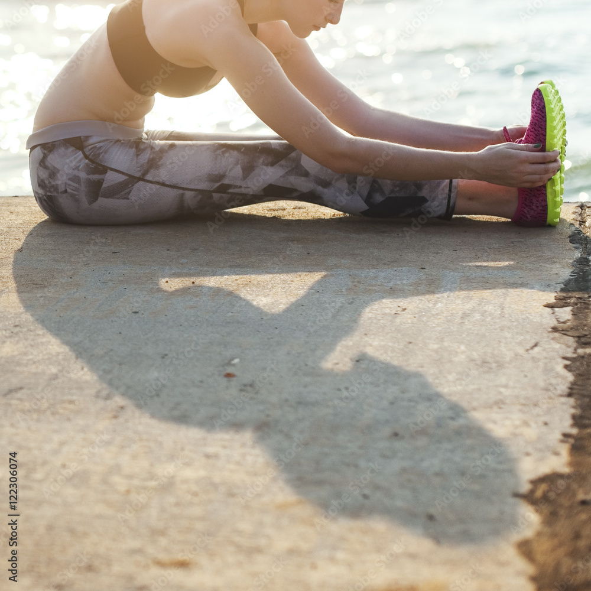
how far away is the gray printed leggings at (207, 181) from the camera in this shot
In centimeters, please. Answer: 198 centimeters
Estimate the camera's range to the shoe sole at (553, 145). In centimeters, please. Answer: 185 centimeters
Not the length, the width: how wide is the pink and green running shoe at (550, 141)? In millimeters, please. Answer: 110 millimeters
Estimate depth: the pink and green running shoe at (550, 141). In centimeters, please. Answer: 184 centimeters
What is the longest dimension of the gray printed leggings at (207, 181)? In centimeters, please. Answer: 79 centimeters
